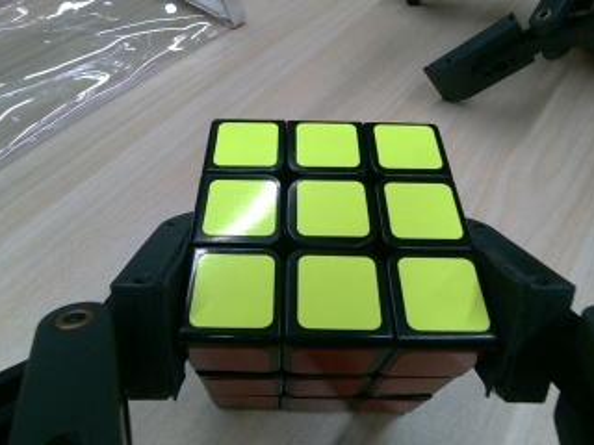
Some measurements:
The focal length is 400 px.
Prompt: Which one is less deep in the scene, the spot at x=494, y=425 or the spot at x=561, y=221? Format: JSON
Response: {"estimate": "spot at x=494, y=425"}

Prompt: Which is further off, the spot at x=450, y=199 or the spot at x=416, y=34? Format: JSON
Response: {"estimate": "spot at x=416, y=34"}

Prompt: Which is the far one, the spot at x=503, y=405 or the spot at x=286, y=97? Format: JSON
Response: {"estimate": "spot at x=286, y=97"}

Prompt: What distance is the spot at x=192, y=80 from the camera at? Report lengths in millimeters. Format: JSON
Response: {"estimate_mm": 198}

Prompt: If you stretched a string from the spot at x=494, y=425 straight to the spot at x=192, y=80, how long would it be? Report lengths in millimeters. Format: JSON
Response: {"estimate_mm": 187}

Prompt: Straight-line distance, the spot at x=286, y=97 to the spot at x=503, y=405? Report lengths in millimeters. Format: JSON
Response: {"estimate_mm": 152}

